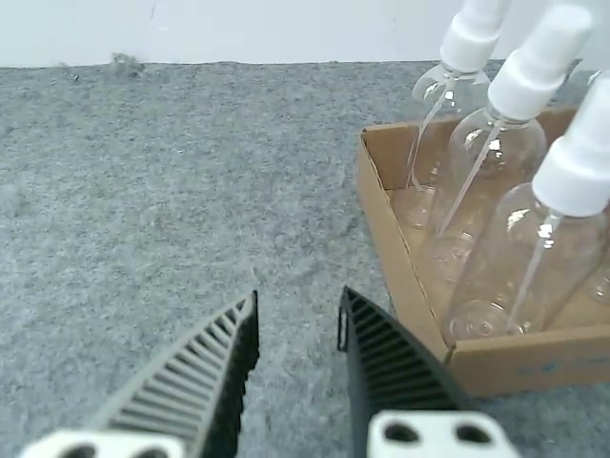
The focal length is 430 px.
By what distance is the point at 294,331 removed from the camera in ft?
0.806

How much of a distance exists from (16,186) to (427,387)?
1.133 feet

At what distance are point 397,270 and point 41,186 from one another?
0.889ft

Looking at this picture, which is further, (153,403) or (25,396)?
(25,396)

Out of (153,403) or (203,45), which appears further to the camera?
(203,45)

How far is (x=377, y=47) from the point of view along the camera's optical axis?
0.438 metres

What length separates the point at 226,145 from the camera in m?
0.352

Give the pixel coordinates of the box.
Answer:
[400,259]

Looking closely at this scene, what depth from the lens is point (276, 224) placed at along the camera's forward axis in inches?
11.62

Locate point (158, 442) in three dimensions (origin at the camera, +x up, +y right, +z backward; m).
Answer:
(-0.034, -0.024, -0.070)

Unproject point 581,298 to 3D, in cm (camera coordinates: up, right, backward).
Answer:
(-4.0, 16.9, -26.2)

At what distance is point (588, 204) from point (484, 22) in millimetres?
97

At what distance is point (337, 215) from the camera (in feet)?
0.980

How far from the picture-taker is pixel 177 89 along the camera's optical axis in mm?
403

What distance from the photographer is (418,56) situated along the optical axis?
44.6 centimetres

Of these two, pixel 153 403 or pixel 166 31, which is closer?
pixel 153 403

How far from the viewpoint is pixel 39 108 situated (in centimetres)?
38.8

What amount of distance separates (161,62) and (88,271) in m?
0.268
